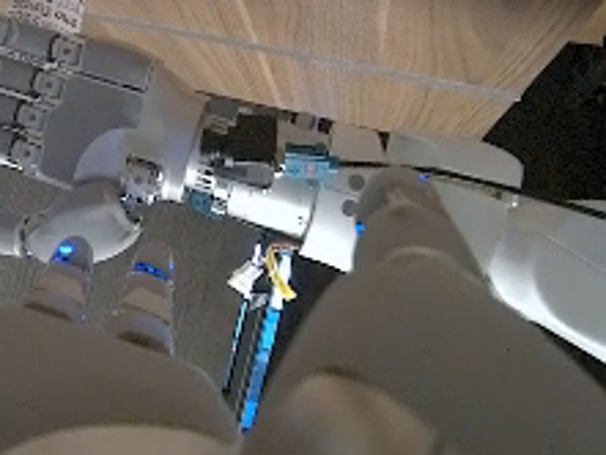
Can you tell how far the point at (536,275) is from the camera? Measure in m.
Roughly 0.369m.
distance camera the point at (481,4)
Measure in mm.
Roughly 387mm.
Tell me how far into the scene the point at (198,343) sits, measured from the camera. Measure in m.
Roughly 1.637m.
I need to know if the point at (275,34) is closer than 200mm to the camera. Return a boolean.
False
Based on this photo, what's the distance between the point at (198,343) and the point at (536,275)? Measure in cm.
Roughly 135.7cm.
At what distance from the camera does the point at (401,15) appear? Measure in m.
Roughly 0.424m.
